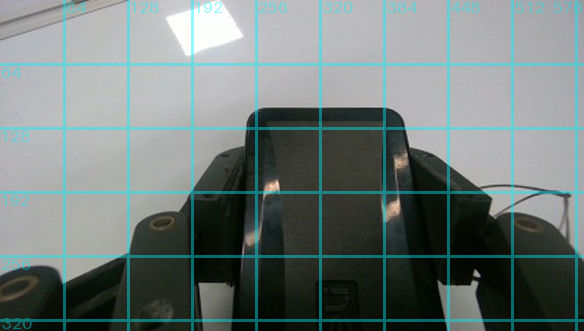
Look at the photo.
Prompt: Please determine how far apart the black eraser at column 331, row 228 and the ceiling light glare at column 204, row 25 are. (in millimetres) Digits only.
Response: 156

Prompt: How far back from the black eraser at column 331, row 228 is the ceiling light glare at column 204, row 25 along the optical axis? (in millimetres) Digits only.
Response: 100

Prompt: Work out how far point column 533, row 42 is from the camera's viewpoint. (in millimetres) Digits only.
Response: 179

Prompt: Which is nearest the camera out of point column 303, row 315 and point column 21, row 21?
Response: point column 303, row 315

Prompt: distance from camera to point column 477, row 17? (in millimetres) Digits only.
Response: 190

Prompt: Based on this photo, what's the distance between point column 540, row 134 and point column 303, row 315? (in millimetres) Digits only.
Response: 156

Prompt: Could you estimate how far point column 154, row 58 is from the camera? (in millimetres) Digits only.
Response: 168

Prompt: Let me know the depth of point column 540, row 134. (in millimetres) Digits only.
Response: 150

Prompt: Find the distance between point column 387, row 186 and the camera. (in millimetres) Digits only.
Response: 87

